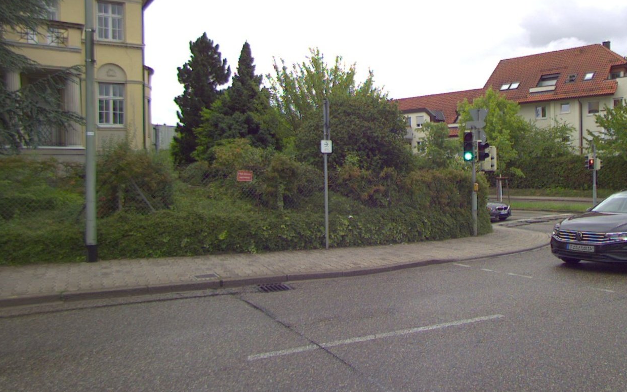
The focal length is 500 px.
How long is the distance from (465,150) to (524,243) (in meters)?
3.25

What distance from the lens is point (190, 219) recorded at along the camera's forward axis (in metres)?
9.49

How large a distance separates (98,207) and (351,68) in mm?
9694

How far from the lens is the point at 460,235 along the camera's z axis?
1307cm

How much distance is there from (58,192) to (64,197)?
0.17m

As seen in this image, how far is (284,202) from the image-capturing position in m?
11.4

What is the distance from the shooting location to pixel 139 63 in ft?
72.0

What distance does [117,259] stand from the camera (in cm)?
877

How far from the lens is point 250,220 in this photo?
9.99 metres

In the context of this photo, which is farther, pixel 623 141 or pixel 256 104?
pixel 623 141

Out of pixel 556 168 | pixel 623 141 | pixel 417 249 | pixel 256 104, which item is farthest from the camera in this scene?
pixel 556 168

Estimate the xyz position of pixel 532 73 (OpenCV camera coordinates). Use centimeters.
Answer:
(2274, -1225, 4911)

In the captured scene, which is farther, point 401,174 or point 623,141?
point 623,141

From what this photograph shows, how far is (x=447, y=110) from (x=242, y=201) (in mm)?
49724

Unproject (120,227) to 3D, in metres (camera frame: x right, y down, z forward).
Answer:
(-3.27, 0.50, 9.06)

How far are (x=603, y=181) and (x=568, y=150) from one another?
14.8 ft

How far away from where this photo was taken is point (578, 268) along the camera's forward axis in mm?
8290

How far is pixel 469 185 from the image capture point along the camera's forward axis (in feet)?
46.3

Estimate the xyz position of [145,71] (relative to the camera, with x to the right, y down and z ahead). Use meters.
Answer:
(-8.70, -6.26, 27.05)

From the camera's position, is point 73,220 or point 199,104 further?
point 199,104

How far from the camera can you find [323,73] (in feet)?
56.6

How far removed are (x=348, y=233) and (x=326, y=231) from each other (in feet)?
2.37

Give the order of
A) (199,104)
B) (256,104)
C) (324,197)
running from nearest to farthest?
(324,197), (256,104), (199,104)
